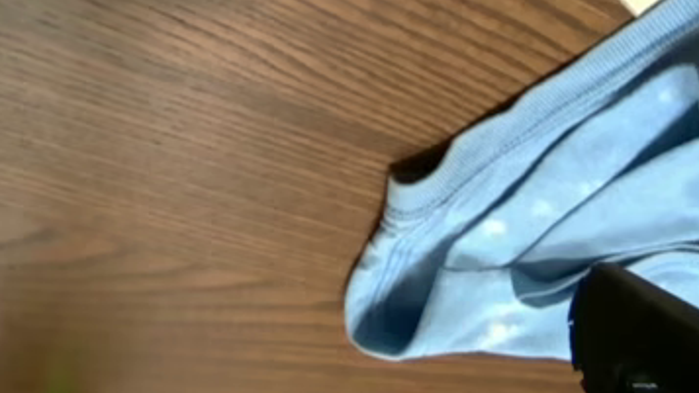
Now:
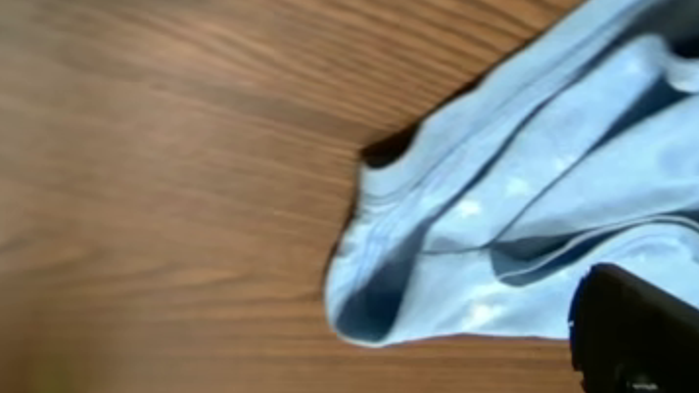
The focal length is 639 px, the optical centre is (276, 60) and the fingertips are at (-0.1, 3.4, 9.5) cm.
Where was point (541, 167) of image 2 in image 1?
[567, 190]
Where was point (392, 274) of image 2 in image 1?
[412, 289]
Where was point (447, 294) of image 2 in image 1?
[466, 311]
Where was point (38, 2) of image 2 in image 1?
[88, 0]
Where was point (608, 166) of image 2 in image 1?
[634, 193]
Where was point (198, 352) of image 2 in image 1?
[212, 355]
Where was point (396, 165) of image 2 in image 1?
[425, 181]
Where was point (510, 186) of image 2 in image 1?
[535, 208]
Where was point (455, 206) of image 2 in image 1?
[479, 224]
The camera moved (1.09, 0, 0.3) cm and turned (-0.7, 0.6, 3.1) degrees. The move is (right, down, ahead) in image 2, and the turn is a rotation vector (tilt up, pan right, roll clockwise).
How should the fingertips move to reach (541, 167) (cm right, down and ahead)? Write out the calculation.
Match in image 1: (567, 190)
Lens distortion: small
Without the rotation = (567, 190) rotated by (0.7, -0.6, -3.1) degrees = (565, 166)
Shift in x = 565 − 541 = 24 px
Pixels from centre = 565 − 276 = 289 px
Depth = (focal length × move right − pixels from centre × move ahead) ÷ shift = (639 × 1.09 − 289 × 0.3) ÷ 24 = (696.51 − 86.7) ÷ 24 = 609.81 ÷ 24 = 25.4 cm
Right of the camera = (x − centre x) × depth ÷ focal length = (541 − 276) × 25.4 ÷ 639 = 10.5 cm
Down from the camera = (y − centre y) × depth ÷ focal length = (167 − 60) × 25.4 ÷ 639 = 4.3 cm
Offset = (right, down, depth) − fingertips = (10.5, 4.3, 25.4) − (-0.1, 3.4, 9.5) = (10.6, 0.9, 15.9) cm
Would the fingertips close on that exact spot? no
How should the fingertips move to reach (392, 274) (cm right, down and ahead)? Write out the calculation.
Match in image 1: (412, 289)
Lens distortion: small
Without the rotation = (412, 289) rotated by (0.7, -0.6, -3.1) degrees = (416, 272)
Shift in x = 416 − 392 = 24 px
Pixels from centre = 416 − 276 = 140 px
Depth = (focal length × move right − pixels from centre × move ahead) ÷ shift = (639 × 1.09 − 140 × 0.3) ÷ 24 = (696.51 − 42) ÷ 24 = 654.51 ÷ 24 = 27.3 cm
Right of the camera = (x − centre x) × depth ÷ focal length = (392 − 276) × 27.3 ÷ 639 = 5.0 cm
Down from the camera = (y − centre y) × depth ÷ focal length = (274 − 60) × 27.3 ÷ 639 = 9.1 cm
Offset = (right, down, depth) − fingertips = (5.0, 9.1, 27.3) − (-0.1, 3.4, 9.5) = (5.1, 5.7, 17.8) cm
Would the fingertips close on that exact spot? no
